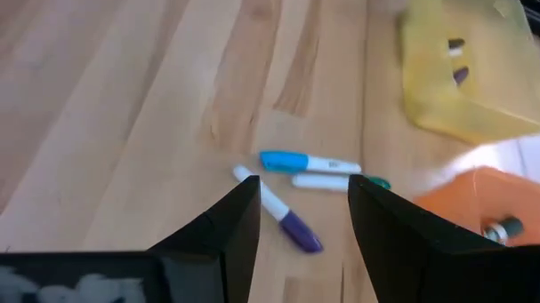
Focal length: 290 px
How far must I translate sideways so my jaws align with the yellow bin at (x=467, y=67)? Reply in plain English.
Measured left/right from the fingertips, the yellow bin at (x=467, y=67) sits 21.3 centimetres right.
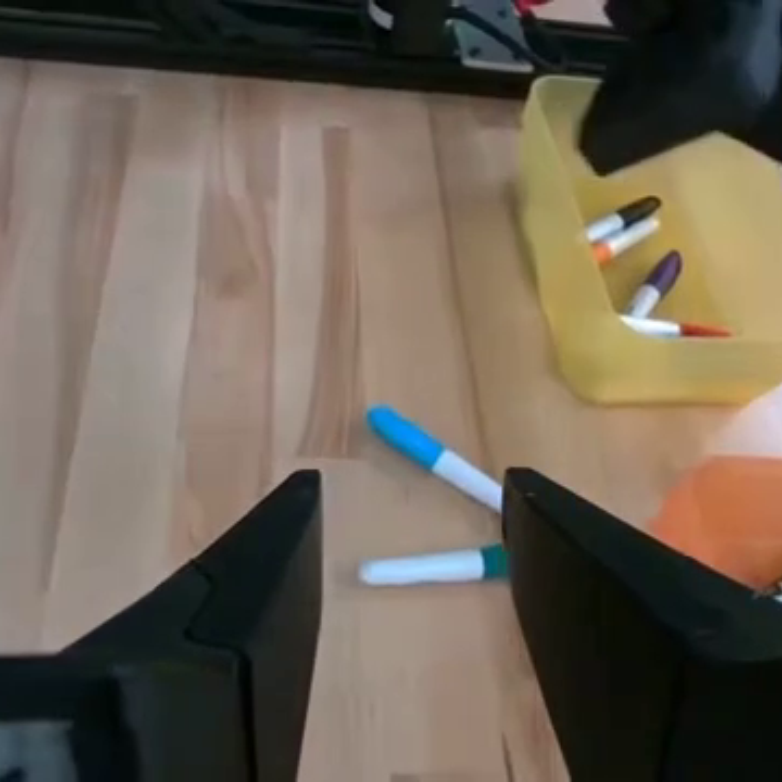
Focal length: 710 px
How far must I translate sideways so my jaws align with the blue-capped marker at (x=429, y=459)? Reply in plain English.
Measured left/right from the fingertips, the blue-capped marker at (x=429, y=459) sits 2.1 centimetres right.
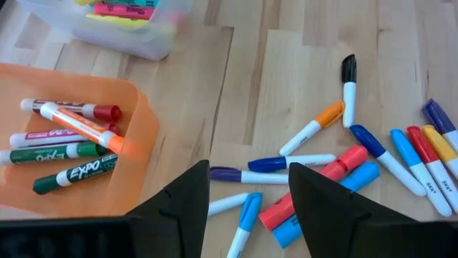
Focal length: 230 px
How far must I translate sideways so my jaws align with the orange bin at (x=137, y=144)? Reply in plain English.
Measured left/right from the fingertips, the orange bin at (x=137, y=144) sits 10.0 centimetres left.
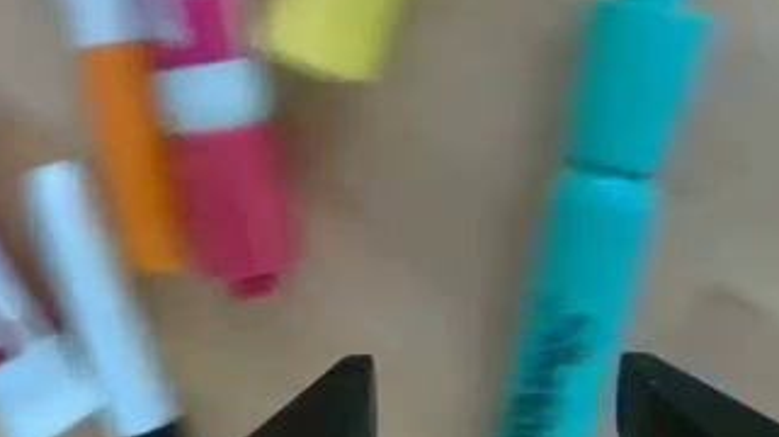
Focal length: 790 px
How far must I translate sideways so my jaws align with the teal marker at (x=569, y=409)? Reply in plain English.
Measured left/right from the fingertips, the teal marker at (x=569, y=409) sits 1.1 centimetres right.
